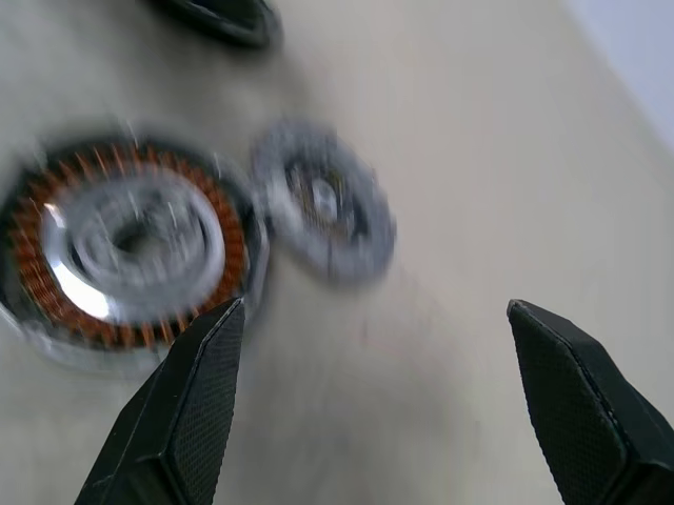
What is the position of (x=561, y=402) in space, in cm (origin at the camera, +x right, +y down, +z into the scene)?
(4.4, 2.8, 7.8)

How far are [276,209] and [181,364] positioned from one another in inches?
4.92

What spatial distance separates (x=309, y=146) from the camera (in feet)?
0.761

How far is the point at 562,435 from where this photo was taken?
0.254 feet

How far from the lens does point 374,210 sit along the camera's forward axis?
0.788ft

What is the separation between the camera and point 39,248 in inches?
5.38

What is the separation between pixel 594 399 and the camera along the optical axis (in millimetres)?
68

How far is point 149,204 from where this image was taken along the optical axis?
0.531 ft

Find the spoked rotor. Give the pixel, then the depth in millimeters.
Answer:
[136, 243], 156 millimeters

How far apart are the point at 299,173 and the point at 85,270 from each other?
111mm

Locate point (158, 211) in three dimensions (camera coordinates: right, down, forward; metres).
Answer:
(-0.069, -0.016, 0.164)

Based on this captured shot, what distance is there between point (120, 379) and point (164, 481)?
0.090 m

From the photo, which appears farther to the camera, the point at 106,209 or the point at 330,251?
the point at 330,251

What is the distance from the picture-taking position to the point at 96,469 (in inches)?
2.32

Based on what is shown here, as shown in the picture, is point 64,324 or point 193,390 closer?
point 193,390

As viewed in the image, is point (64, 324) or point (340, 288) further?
point (340, 288)

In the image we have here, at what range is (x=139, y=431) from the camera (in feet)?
0.206

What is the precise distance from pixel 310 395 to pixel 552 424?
0.366 ft
